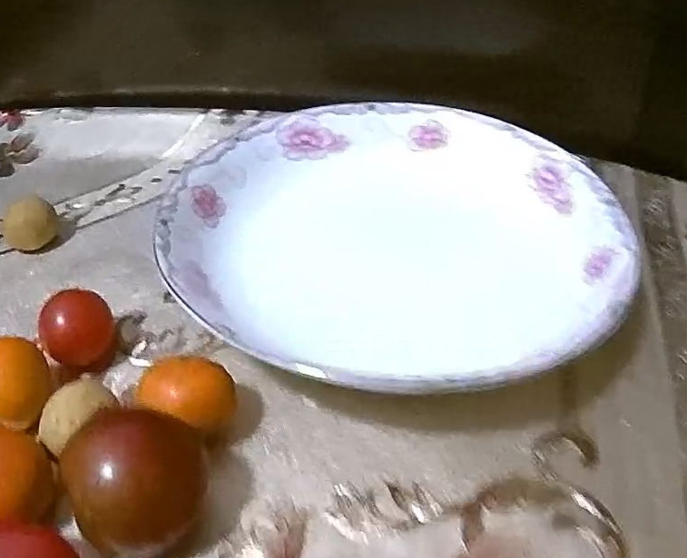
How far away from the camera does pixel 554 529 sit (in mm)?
183

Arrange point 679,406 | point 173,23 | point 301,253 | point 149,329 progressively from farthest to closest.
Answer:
point 173,23 → point 301,253 → point 149,329 → point 679,406

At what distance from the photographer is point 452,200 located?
0.301m

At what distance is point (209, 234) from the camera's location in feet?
0.872

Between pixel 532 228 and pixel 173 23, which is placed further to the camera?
pixel 173 23

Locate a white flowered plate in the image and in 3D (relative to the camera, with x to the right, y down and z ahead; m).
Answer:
(398, 257), at (0.022, -0.009, 0.273)

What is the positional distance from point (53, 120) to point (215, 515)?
0.953 ft

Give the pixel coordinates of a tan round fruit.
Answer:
[76,411]

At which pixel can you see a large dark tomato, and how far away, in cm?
(132, 484), 16.0 cm

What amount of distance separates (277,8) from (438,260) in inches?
6.61

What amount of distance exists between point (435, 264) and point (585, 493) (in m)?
0.111

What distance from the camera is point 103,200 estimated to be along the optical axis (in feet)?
1.049

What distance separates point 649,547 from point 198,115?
1.015ft

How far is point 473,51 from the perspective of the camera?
334 mm

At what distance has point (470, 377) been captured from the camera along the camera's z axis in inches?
7.28

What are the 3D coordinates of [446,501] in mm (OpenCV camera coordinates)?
(32, 65, 191)

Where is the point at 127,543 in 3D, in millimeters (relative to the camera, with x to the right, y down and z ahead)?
(-57, 69, 161)

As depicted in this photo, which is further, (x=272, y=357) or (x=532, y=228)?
(x=532, y=228)

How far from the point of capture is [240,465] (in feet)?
0.660

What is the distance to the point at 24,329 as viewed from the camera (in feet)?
0.817
